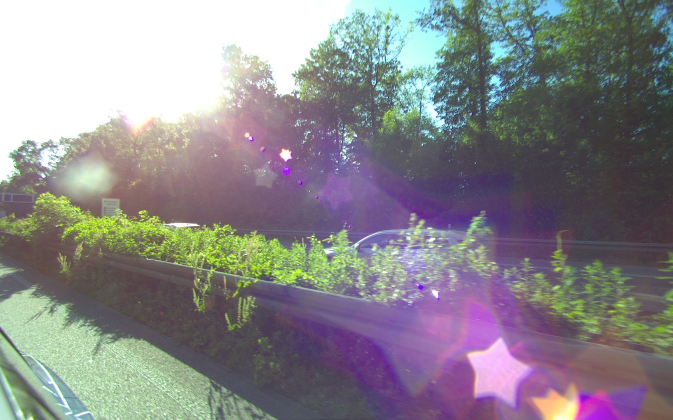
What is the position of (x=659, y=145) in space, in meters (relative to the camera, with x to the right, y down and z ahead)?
(13.18, -2.46, 14.03)

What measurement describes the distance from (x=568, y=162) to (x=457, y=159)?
24.7 feet

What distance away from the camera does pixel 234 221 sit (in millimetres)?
34194

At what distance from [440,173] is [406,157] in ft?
7.02

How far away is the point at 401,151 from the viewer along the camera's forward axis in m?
20.4

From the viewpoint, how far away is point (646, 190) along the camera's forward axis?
51.9 feet

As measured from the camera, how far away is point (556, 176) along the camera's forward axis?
1639 cm

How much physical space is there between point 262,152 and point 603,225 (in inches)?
1050

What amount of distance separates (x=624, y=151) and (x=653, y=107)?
1.96 metres

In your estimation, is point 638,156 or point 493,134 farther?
point 493,134

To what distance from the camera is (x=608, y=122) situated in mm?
15064

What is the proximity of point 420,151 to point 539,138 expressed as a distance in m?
6.12

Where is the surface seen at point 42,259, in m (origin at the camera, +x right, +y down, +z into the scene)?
(-8.56, 1.46, 10.35)

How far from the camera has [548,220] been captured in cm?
1603

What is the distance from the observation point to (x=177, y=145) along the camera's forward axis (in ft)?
175

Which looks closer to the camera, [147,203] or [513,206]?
[513,206]

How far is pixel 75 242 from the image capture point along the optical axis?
878cm

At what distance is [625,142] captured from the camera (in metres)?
15.1

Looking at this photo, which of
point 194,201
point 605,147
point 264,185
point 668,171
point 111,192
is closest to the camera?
point 668,171

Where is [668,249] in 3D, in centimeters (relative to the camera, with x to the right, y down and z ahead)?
(1134, 134, 1177)

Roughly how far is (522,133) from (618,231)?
6.66m

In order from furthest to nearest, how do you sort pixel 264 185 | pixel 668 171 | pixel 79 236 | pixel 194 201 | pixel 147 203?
pixel 147 203, pixel 194 201, pixel 264 185, pixel 668 171, pixel 79 236
